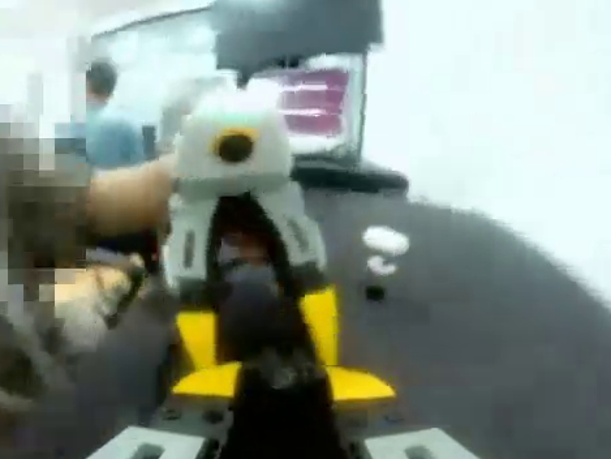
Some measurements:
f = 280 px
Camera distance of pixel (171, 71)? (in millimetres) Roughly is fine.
Its depth is about 2374 mm.
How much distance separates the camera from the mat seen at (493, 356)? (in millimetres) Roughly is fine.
It's 166 mm away.
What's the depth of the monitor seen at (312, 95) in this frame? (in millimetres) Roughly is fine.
I'd say 760 mm.
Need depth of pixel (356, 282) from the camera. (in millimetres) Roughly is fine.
271 mm from the camera.
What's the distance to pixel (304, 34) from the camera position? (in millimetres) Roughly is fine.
650 mm.
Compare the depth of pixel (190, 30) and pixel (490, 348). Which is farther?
Pixel (190, 30) is deeper.
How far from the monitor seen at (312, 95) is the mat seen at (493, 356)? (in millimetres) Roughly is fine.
approx 788 mm
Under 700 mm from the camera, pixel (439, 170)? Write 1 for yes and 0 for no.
0
